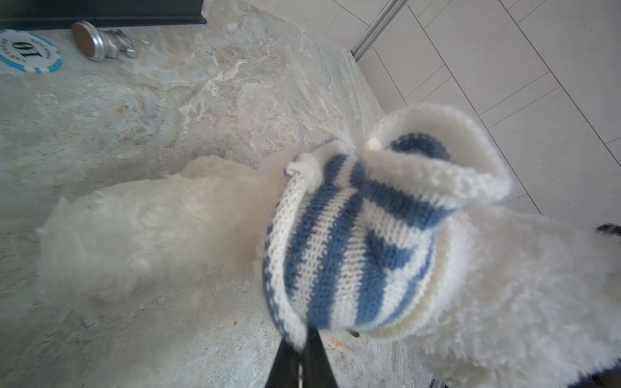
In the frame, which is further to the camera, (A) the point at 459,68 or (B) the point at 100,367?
(A) the point at 459,68

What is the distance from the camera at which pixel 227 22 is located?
1.229 feet

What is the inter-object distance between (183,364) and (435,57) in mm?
805

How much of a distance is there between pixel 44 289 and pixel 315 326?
7.30 inches

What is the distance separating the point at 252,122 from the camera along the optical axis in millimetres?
314

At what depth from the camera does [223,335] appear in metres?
0.192

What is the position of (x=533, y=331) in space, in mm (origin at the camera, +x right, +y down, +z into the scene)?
(101, 50, 93)

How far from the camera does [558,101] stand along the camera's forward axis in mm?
468

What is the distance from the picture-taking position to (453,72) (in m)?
0.577

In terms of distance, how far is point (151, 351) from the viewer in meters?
0.161

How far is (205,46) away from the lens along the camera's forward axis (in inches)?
12.59

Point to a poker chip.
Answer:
(28, 50)

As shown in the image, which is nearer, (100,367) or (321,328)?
(321,328)

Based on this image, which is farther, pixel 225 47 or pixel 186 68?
pixel 225 47

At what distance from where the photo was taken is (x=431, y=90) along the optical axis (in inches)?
24.33

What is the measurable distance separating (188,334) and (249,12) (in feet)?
1.721

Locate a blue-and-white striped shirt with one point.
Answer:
(353, 241)

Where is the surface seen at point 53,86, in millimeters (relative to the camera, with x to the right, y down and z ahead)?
(-216, -99, 190)
